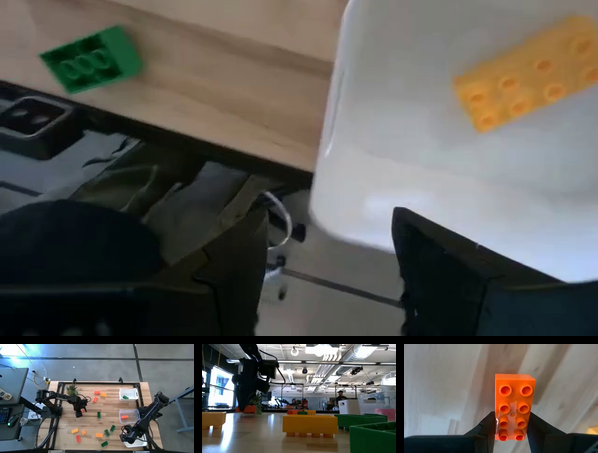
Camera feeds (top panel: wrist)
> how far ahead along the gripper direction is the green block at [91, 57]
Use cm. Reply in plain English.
Ignoring sideways offset, the green block at [91, 57] is ahead of the fingertips along the gripper's axis by 12.5 cm.
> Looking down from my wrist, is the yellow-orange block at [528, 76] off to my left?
no
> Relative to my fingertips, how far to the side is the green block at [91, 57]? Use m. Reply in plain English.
To line the gripper up with the green block at [91, 57], it needs to move 0.158 m to the left.
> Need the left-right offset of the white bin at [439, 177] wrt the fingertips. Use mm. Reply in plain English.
Taken left-right from the claw, the white bin at [439, 177] is located 90 mm to the right.
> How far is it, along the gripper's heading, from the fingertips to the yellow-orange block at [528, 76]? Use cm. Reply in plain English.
To be level with the yellow-orange block at [528, 76], the gripper must still advance 8.7 cm.
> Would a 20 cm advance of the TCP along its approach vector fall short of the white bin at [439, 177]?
no
